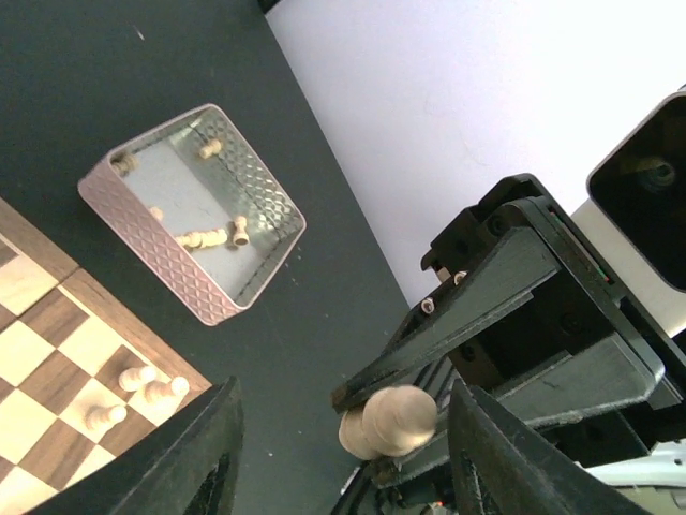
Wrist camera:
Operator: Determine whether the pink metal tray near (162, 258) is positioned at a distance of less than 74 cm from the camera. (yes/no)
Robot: yes
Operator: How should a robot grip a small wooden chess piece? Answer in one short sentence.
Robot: Grip it gently around its body and lift it straight up so it doesn't slip or knock over its neighbours.
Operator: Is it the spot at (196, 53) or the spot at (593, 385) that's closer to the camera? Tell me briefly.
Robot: Closer: the spot at (593, 385)
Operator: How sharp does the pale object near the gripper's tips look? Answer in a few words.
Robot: Blurry, with a doubled outline.
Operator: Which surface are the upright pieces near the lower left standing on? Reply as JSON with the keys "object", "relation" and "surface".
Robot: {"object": "upright pieces", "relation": "on", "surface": "checkered wooden board"}
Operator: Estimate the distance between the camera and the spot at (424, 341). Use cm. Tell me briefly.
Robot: About 11.7 cm from the camera.
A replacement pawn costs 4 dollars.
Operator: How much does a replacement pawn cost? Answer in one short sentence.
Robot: A replacement pawn costs 4 dollars.
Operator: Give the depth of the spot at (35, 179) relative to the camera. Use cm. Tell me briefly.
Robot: Around 32.1 cm.
